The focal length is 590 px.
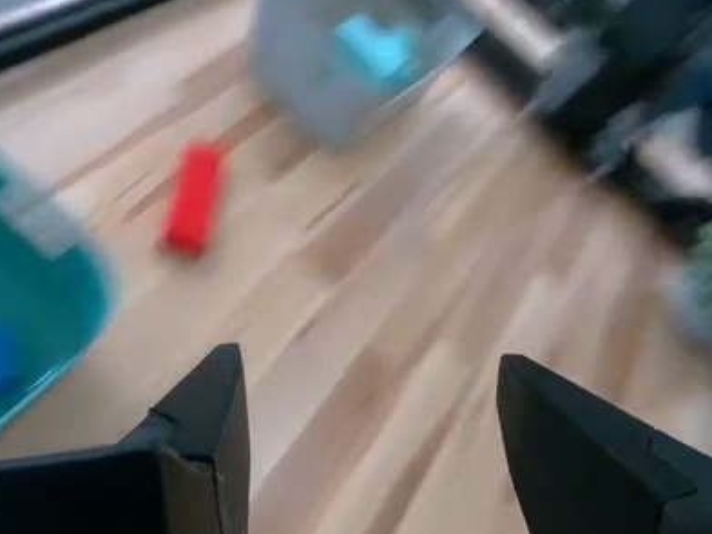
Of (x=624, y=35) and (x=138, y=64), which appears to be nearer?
(x=138, y=64)

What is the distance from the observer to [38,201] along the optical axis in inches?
11.77

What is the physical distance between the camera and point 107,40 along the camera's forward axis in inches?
18.62

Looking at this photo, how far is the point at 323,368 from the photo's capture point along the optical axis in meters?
0.410

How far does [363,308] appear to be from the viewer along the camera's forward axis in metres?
0.450

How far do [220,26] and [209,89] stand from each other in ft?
0.273

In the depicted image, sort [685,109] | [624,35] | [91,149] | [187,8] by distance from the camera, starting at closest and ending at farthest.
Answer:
[91,149] → [187,8] → [624,35] → [685,109]

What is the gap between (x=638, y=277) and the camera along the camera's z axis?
0.625 m

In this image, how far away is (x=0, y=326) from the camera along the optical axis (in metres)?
0.309

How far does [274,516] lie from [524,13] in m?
0.720

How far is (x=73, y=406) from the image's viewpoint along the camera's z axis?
0.331 m

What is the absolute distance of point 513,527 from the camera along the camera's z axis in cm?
41.0

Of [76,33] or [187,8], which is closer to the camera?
[76,33]

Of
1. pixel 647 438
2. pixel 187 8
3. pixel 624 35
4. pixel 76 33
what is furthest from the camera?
pixel 624 35

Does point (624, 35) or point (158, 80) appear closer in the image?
point (158, 80)

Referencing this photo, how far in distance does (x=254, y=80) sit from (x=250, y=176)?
0.333 feet

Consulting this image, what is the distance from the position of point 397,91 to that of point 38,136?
300 millimetres

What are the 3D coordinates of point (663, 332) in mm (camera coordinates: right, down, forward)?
(320, 68, 598)

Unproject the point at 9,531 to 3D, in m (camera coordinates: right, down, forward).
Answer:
(-0.023, 0.018, 0.039)

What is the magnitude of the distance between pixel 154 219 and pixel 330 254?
133 millimetres

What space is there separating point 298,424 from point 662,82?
503 mm

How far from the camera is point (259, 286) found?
0.421 metres

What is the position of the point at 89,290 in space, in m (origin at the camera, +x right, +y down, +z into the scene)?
(-0.138, 0.012, 0.306)
